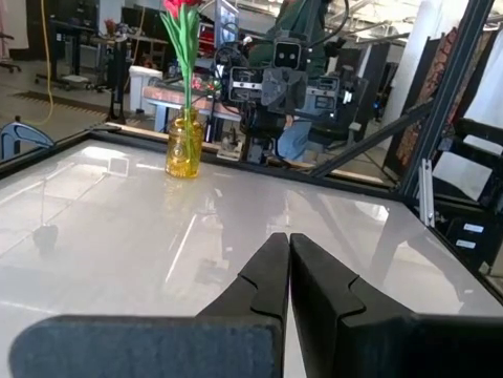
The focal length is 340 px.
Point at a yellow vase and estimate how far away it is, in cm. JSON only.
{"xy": [187, 131], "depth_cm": 61.4}
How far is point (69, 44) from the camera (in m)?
4.85
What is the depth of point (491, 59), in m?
2.54
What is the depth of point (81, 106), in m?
4.30
